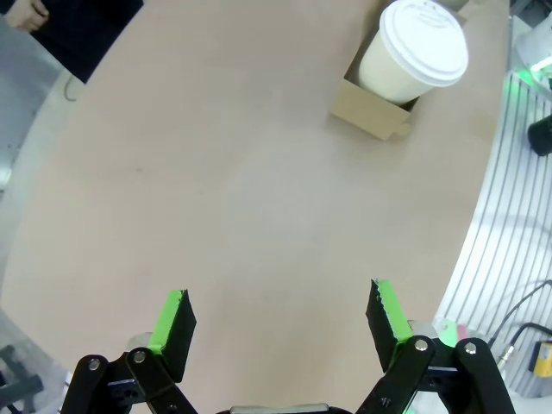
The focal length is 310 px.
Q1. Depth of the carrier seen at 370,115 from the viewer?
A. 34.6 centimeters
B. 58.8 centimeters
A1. A

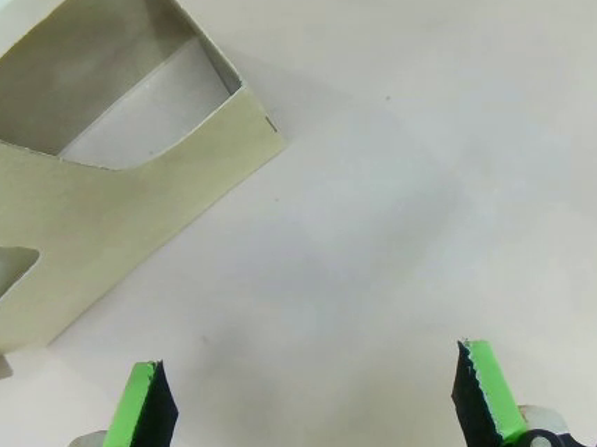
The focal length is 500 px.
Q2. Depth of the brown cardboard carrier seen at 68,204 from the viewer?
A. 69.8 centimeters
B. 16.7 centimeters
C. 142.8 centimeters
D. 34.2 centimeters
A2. B

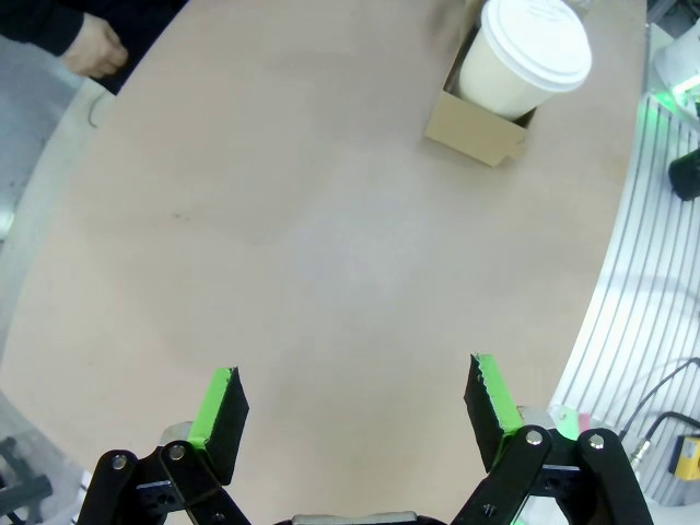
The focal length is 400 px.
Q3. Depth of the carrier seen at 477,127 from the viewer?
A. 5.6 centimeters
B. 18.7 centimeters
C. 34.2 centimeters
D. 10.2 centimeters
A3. C

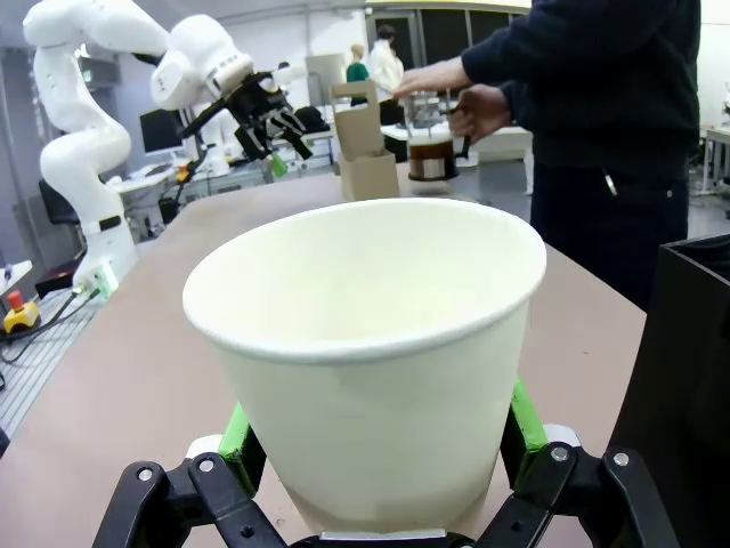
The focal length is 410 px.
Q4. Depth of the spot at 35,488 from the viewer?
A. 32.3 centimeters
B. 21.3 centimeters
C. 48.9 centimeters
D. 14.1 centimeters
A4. B

